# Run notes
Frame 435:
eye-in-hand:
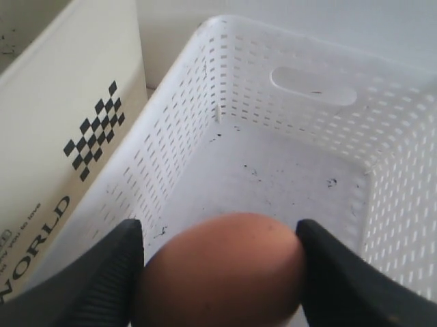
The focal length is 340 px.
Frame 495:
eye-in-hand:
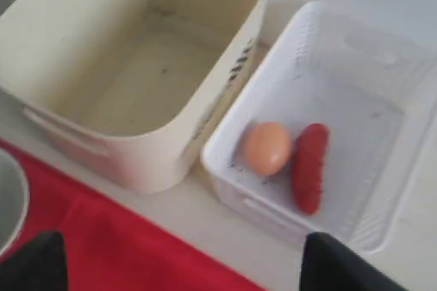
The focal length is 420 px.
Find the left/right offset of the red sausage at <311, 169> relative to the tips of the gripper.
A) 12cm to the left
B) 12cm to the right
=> B)
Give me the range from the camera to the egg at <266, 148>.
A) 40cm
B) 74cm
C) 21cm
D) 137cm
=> A)
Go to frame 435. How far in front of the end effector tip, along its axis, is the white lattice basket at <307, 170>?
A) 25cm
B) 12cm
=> B)
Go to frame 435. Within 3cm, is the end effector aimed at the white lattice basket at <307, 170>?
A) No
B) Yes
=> A)
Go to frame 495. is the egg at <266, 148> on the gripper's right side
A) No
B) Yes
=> B)
